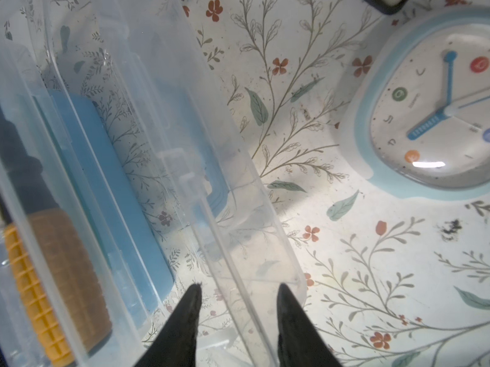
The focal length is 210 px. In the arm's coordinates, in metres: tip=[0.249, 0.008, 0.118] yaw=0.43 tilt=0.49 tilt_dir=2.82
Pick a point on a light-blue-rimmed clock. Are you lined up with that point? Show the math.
Light-blue-rimmed clock: at (451, 111)
Spot straight below the gripper: (278, 219)
Offset right in the image ≈ 0.101 m
Offset up in the image ≈ 0.082 m
Image right, in the arm's axes = (cos(yaw), sin(yaw)) = (cos(0.43), sin(0.43)) = (0.909, 0.417)
Image up, in the arm's axes = (-sin(yaw), cos(yaw)) = (-0.417, 0.909)
Move = offset right · image right + offset up · image up = 0.101 · (0.909, 0.417) + 0.082 · (-0.417, 0.909) = (0.058, 0.117) m
New position = tip + move = (0.249, 0.008) + (0.058, 0.117) = (0.307, 0.125) m
Length of the move = √(0.058² + 0.117²) = 0.131 m
Lined up (within 0.02 m)? 0.131 ≥ 0.02, so no
